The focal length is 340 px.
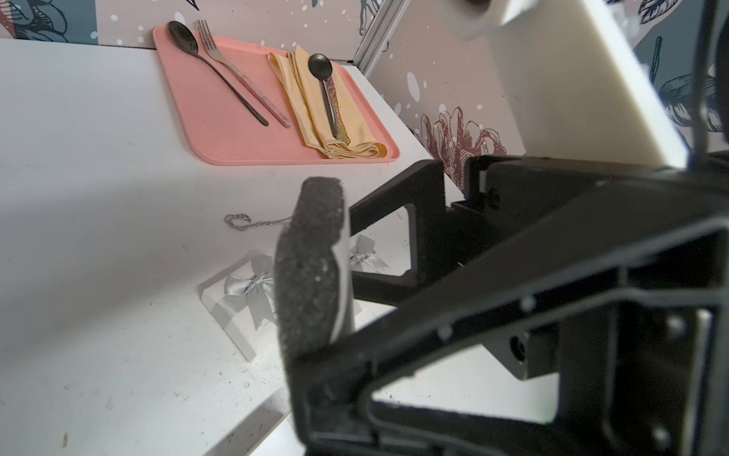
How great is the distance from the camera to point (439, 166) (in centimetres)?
14.9

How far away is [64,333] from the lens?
24.9 centimetres

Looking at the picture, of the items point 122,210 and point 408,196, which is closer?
point 408,196

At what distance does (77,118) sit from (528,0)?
446mm

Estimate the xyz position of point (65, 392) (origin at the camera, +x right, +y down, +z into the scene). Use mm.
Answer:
(-213, 110, 232)

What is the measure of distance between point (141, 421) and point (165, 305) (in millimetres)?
88

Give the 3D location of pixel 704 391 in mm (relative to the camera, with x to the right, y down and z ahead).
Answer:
(57, 26, 62)

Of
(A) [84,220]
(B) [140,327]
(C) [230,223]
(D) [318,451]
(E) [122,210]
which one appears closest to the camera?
(D) [318,451]

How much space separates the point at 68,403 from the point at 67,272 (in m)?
0.100

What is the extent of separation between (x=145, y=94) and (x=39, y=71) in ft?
0.347

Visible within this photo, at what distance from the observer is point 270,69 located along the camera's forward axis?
23.53 inches

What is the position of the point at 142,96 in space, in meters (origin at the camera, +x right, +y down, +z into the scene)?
(-0.287, -0.159, 0.418)

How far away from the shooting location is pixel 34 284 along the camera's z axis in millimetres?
255

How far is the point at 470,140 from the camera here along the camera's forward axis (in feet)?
2.499

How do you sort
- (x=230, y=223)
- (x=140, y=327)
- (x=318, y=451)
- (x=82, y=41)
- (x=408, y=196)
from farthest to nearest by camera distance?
(x=82, y=41) → (x=230, y=223) → (x=140, y=327) → (x=408, y=196) → (x=318, y=451)

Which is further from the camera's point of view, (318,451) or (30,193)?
(30,193)

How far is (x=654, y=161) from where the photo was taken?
8.8 centimetres

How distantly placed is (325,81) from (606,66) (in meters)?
0.639

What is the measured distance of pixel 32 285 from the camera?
10.02 inches

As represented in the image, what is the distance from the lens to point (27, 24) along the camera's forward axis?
387 mm

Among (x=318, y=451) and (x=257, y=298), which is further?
(x=257, y=298)

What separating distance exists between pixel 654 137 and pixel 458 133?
0.722 metres

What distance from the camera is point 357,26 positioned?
2.556 feet
